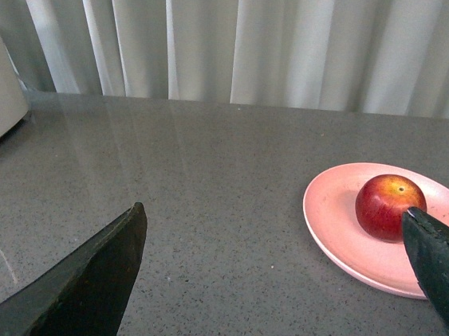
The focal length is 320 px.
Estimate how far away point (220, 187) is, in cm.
49.2
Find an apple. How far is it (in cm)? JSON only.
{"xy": [388, 194], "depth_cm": 36.6}
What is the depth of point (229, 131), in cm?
64.8
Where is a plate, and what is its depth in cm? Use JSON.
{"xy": [351, 255], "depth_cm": 37.6}
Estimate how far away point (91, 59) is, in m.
0.78
